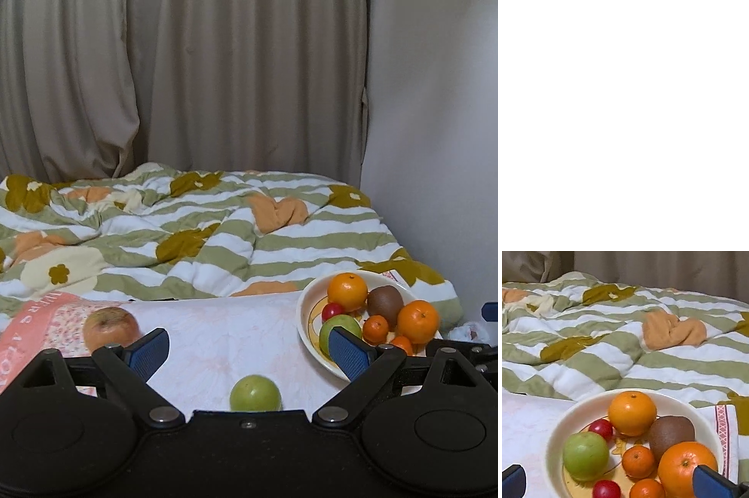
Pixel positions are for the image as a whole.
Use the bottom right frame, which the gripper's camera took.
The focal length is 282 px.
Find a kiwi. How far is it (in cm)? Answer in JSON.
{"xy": [671, 432], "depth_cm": 30.2}
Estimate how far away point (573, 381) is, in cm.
68.4
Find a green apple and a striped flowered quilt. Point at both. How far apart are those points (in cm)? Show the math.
Green apple: at (585, 455), depth ≈ 28.2 cm
Striped flowered quilt: at (603, 340), depth ≈ 80.2 cm
Gap across the image ≈ 23.7 cm
Depth gap = 80.2 - 28.2 = 52.0 cm
Distance = √(gap across the image² + depth gap²) = √(23.7² + 52.0²) = 57.1 cm
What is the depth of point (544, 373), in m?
0.699
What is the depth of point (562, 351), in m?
0.821
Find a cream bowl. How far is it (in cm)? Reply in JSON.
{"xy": [558, 434], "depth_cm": 33.0}
